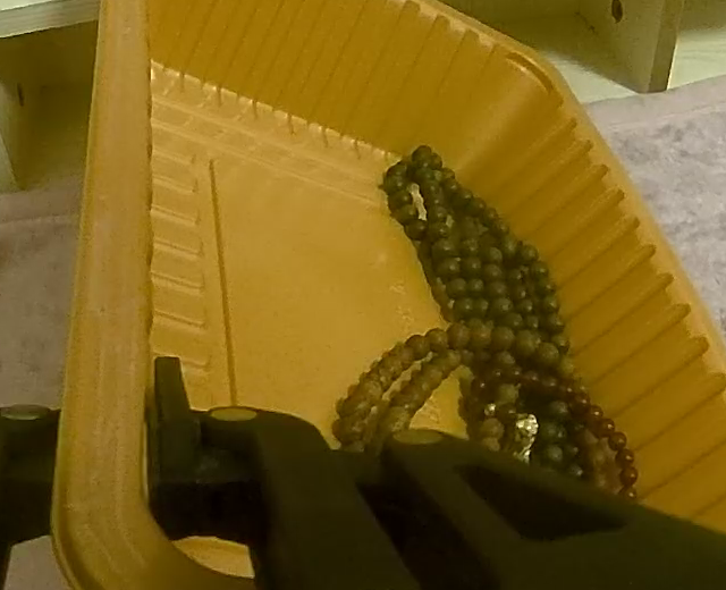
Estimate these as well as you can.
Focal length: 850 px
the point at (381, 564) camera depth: 72 mm.
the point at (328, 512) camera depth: 80 mm.
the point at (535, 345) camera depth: 275 mm.
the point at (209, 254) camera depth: 243 mm.
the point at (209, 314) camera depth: 224 mm.
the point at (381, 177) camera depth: 337 mm.
